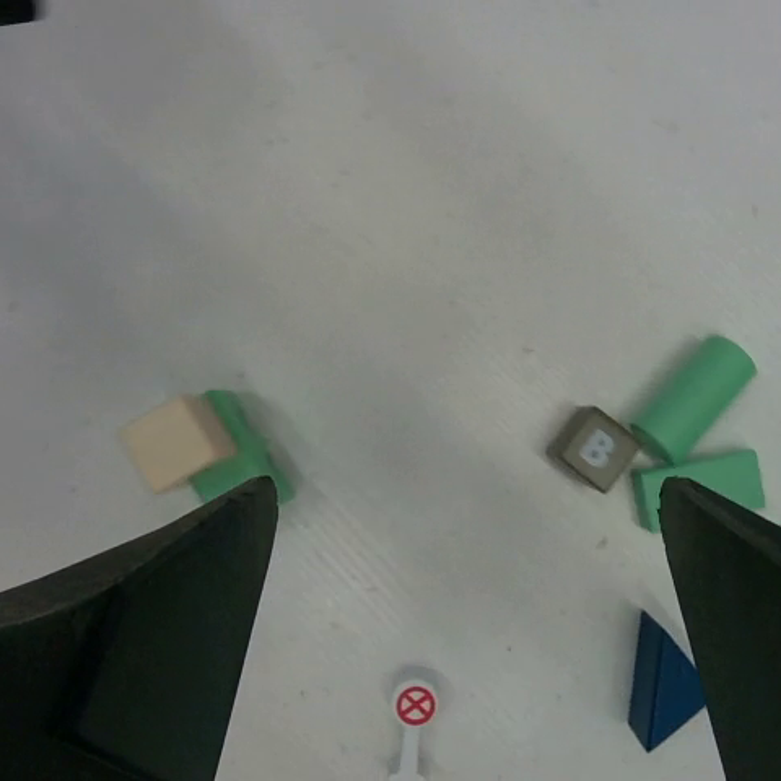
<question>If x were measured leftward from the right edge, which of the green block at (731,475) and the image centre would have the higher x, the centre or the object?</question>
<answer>the centre</answer>
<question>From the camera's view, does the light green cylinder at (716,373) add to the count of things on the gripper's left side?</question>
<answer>no</answer>
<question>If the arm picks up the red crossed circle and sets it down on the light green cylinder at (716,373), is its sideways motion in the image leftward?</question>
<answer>no</answer>
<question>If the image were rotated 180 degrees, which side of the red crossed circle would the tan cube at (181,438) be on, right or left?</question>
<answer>right</answer>
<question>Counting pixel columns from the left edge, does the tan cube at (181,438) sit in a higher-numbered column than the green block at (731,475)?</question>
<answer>no</answer>
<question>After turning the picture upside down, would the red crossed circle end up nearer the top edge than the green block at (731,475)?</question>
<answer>yes</answer>
